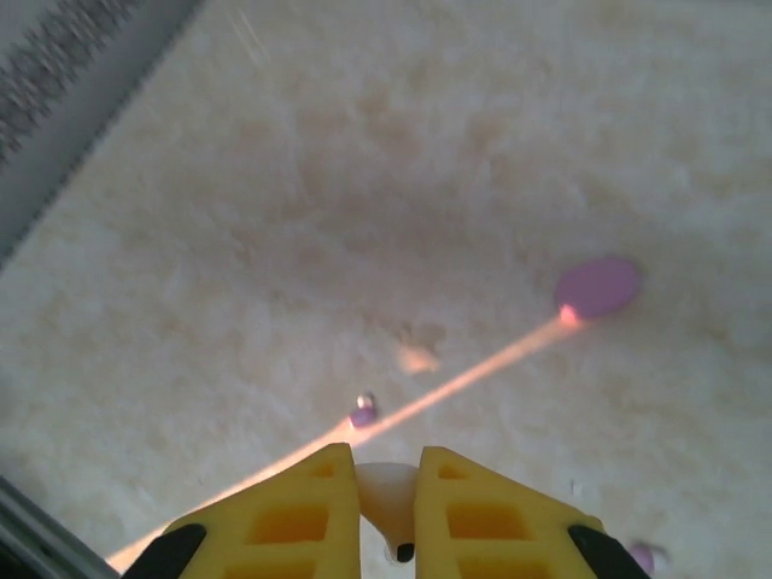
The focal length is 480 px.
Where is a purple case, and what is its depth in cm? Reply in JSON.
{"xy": [597, 288], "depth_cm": 35.5}
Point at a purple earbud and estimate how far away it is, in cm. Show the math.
Location: (363, 414)
Edges: (364, 393), (364, 426)
Apparent size = 426 - 393 = 33 px
Actual size ≈ 2.6 cm
Distance from the camera = focal length × actual size / apparent size = 480 × 2.6 / 33 = 37.8 cm
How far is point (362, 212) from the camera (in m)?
0.467
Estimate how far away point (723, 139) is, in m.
0.403
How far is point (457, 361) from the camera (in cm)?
38.4
